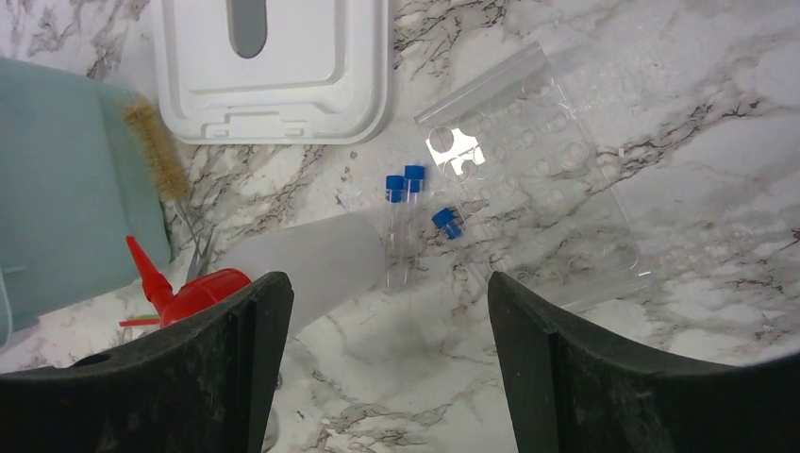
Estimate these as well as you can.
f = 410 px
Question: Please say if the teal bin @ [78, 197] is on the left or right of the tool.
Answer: Left

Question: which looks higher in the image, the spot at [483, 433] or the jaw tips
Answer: The jaw tips

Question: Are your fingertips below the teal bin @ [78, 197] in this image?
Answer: Yes

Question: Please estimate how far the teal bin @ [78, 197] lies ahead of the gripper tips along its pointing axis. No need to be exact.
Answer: 14 cm

